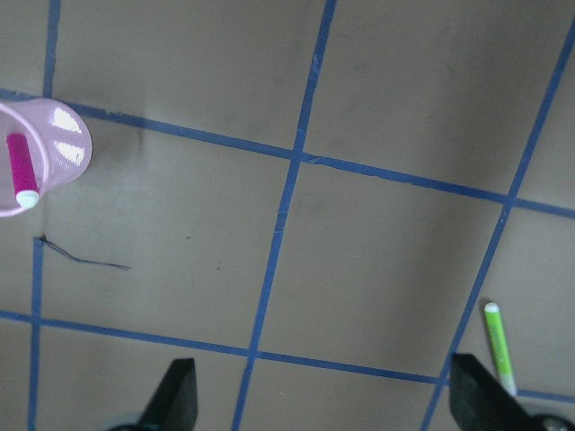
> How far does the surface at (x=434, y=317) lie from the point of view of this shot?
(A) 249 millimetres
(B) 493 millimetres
B
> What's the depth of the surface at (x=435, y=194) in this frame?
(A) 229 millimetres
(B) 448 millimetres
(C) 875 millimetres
B
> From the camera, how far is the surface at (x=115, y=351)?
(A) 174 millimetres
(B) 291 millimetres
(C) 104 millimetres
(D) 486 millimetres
D
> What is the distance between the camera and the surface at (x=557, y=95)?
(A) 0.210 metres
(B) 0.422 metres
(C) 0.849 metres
B
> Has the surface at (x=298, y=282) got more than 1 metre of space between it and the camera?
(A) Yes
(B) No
B
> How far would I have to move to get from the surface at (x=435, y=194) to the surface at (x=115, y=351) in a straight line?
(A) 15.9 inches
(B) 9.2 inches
A
